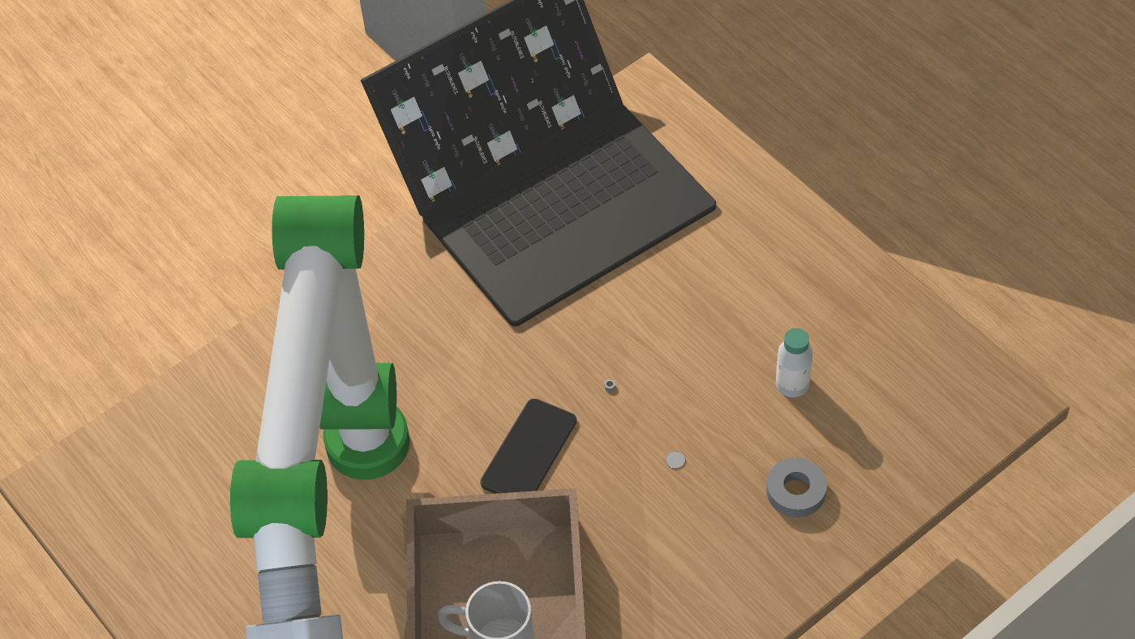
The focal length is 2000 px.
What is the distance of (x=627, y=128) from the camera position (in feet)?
8.99

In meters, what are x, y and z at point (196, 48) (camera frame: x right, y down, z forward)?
(-0.725, -0.530, 3.911)

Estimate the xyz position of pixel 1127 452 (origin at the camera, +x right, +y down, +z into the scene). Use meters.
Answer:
(0.925, 0.219, 3.310)

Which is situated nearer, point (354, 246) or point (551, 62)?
point (354, 246)

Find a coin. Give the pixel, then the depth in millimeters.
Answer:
[675, 460], 2450 millimeters

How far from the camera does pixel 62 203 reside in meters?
3.70

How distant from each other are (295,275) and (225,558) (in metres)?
0.47

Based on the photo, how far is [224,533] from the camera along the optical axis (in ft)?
7.94

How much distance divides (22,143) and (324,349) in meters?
1.92

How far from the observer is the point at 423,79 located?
262.4cm

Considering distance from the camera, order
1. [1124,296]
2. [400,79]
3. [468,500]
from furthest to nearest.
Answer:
1. [1124,296]
2. [400,79]
3. [468,500]

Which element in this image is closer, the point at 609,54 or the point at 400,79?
the point at 400,79

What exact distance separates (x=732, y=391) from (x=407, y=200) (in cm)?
130.7

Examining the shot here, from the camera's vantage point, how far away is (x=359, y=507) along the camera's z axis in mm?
2432

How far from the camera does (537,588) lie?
7.732 feet

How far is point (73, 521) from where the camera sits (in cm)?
243.7

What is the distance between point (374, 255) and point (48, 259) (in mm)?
1195

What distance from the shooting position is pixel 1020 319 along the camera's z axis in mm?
3468
